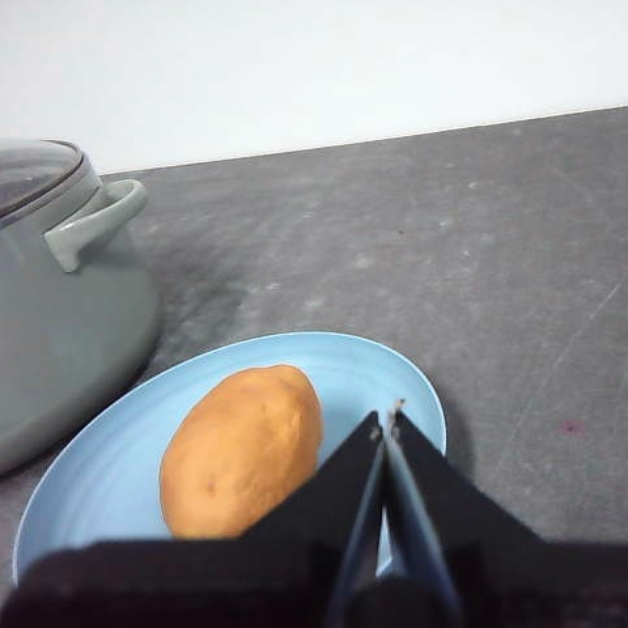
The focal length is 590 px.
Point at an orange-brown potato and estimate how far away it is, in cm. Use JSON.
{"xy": [242, 450], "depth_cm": 24.0}
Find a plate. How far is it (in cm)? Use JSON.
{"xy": [97, 493], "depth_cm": 29.9}
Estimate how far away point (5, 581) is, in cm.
27.3
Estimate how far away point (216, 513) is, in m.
0.229
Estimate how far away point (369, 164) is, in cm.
68.7
